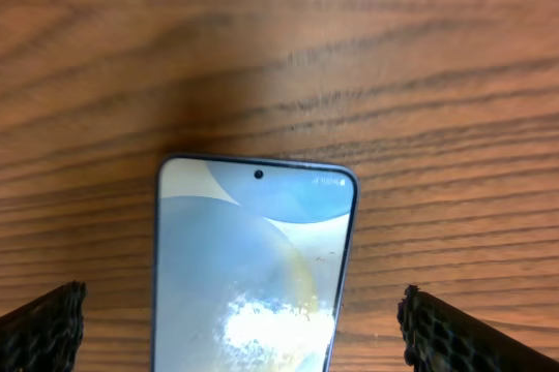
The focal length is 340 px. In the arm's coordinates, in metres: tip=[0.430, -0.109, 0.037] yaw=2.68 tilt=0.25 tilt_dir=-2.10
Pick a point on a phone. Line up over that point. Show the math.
Phone: at (256, 215)
Going straight down, the gripper lands at: (242, 254)
Error right in the picture: about 0.005 m
Error up in the picture: about 0.016 m
Picture right, in the arm's axes = (cos(yaw), sin(yaw)) = (cos(2.68), sin(2.68)) = (-0.895, 0.445)
Picture up, in the arm's axes = (-sin(yaw), cos(yaw)) = (-0.445, -0.895)
Move = error right * picture right + error up * picture up = 0.005 * (-0.895, 0.445) + 0.016 * (-0.445, -0.895) = (-0.012, -0.012) m
Goal = tip + move = (0.430, -0.109) + (-0.012, -0.012) = (0.418, -0.121) m
Length of the move = sqrt((-0.012)^2 + (-0.012)^2) = 0.017 m
Lined up to begin with (within 0.02 m)? 0.017 < 0.02, so yes
